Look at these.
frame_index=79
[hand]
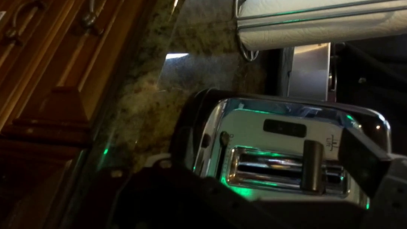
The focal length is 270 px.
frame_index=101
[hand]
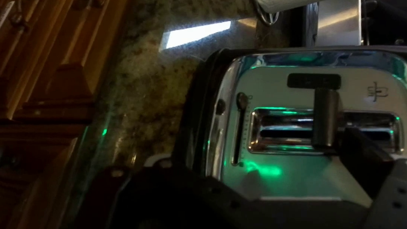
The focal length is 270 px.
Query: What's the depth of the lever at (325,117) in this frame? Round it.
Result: 16 cm.
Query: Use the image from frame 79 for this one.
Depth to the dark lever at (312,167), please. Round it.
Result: 20 cm.
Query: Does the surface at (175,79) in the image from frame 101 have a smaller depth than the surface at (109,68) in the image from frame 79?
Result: Yes.
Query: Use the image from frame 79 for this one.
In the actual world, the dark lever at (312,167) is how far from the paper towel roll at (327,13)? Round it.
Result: 24 cm.
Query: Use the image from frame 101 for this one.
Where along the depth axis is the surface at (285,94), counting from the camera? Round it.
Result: 20 cm.
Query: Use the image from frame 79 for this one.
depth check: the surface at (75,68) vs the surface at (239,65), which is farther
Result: The surface at (239,65).
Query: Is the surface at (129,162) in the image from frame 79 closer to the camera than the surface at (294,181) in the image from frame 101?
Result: No.
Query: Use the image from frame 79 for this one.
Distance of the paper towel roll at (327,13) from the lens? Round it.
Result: 35 cm.
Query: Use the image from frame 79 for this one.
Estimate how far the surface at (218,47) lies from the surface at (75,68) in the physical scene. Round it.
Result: 18 cm.
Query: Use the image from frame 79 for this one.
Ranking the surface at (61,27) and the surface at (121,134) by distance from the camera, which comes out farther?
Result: The surface at (61,27).
